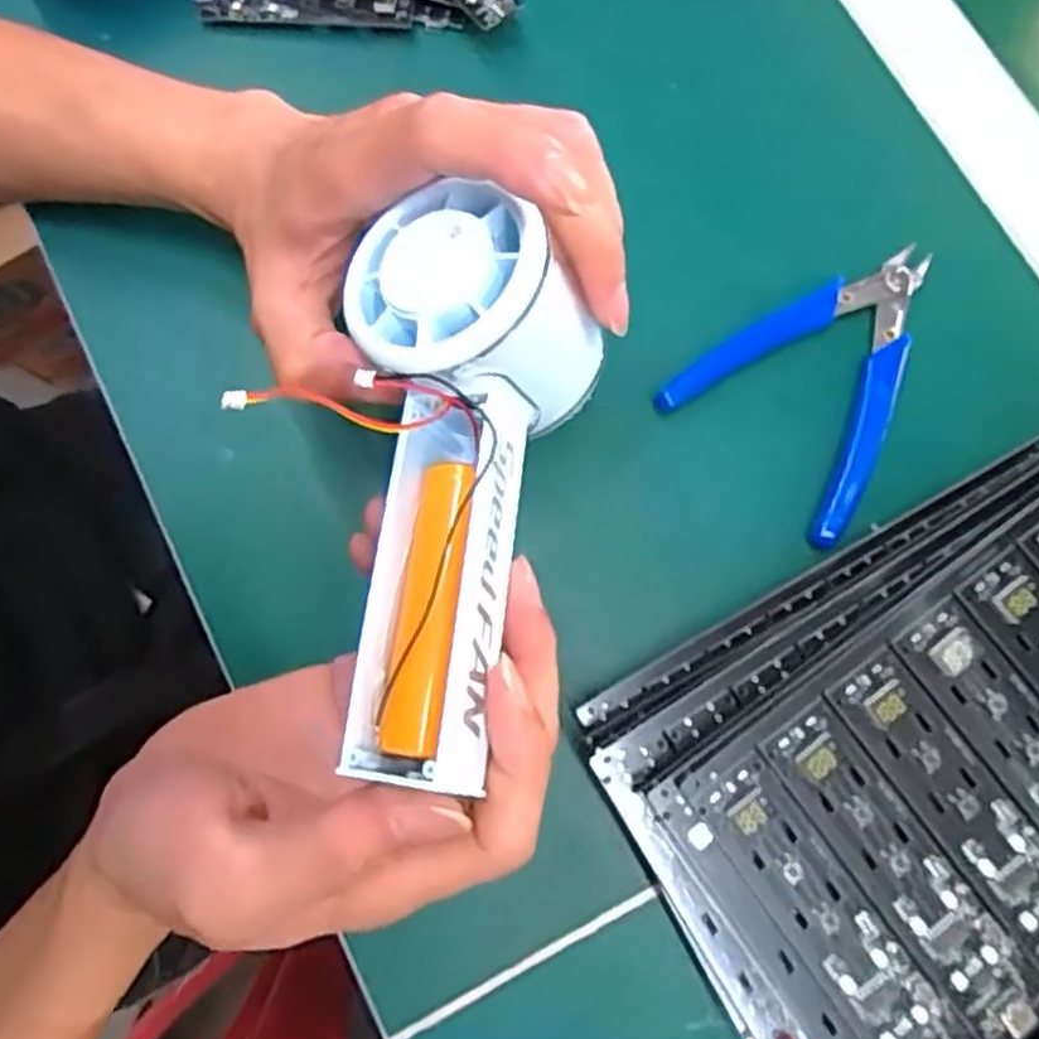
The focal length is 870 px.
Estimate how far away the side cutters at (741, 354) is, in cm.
33.1
